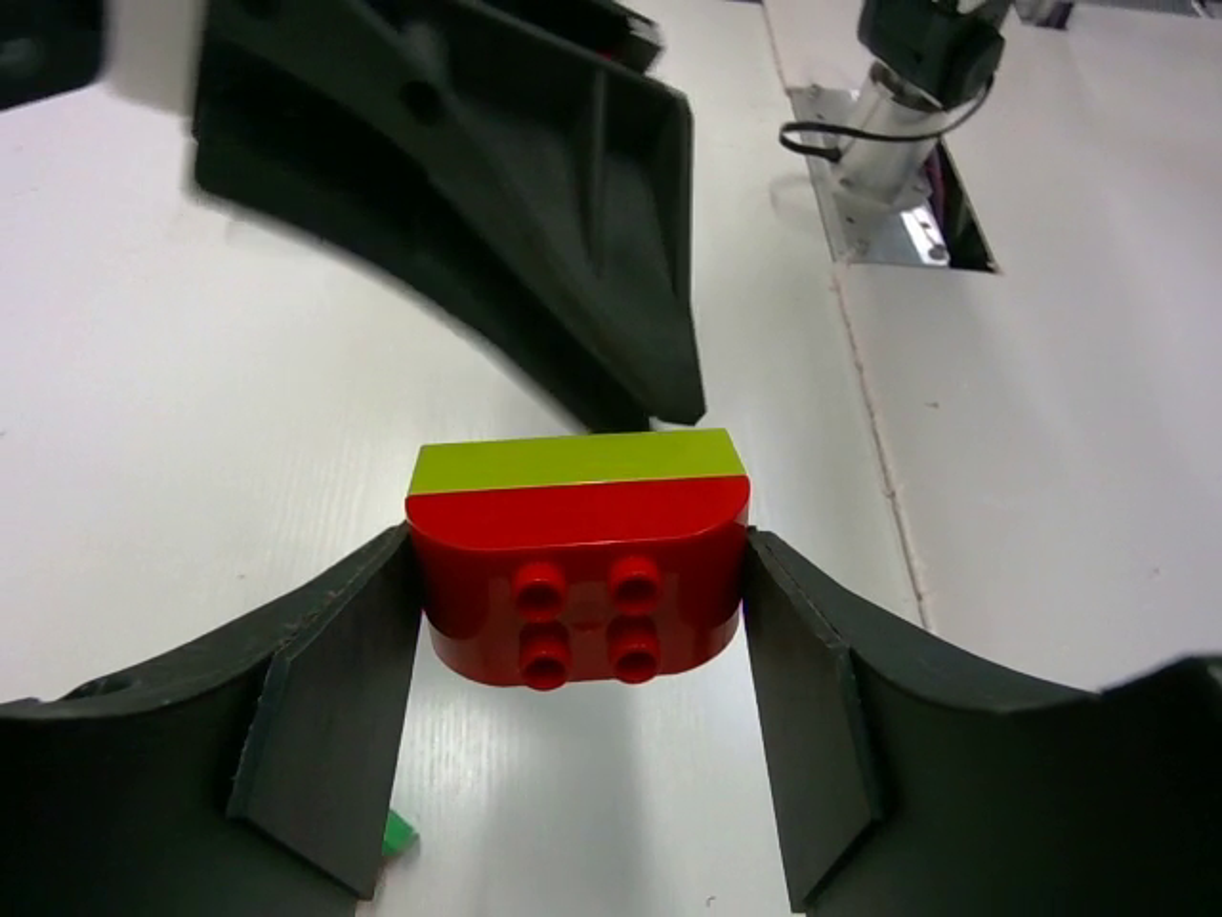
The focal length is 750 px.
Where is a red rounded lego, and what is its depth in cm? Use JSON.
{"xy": [583, 554], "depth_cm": 12.4}
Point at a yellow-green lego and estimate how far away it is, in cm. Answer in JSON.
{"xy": [575, 465], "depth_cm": 14.3}
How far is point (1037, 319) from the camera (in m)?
0.53
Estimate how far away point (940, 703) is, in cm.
6.1
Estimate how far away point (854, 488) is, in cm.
44.5
